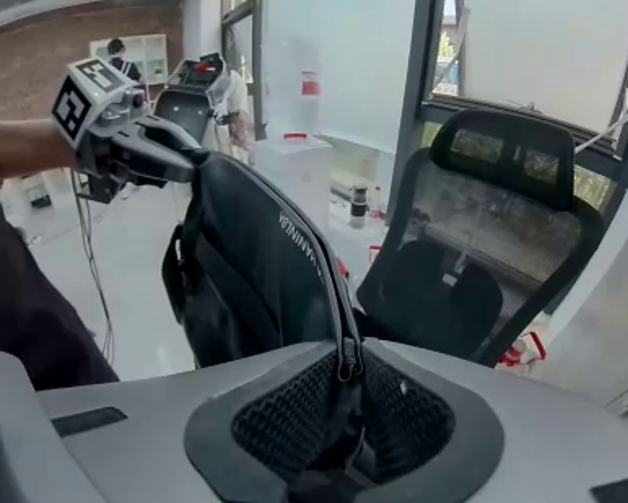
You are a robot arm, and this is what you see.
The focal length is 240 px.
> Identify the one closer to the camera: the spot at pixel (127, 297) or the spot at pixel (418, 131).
the spot at pixel (418, 131)
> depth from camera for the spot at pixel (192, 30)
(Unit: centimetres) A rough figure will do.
214 cm
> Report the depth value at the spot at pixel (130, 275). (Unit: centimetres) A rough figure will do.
149 cm
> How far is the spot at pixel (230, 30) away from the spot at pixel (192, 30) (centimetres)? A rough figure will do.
52 cm
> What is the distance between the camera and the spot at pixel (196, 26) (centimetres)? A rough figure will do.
206 cm
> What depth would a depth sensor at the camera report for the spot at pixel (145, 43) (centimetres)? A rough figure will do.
225 cm
